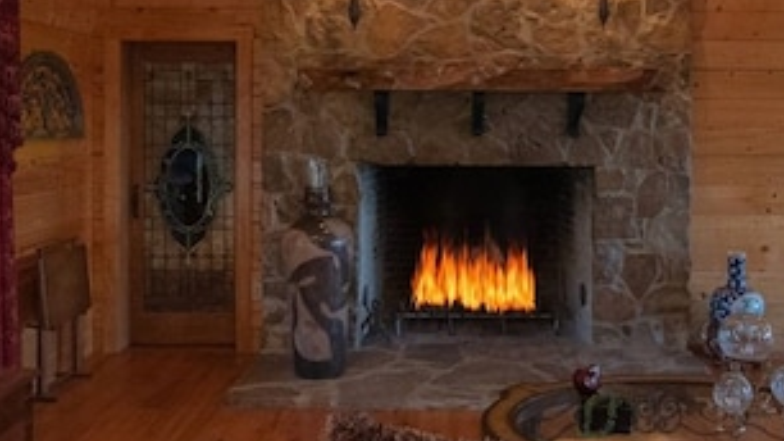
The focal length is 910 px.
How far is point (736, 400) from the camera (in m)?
2.870
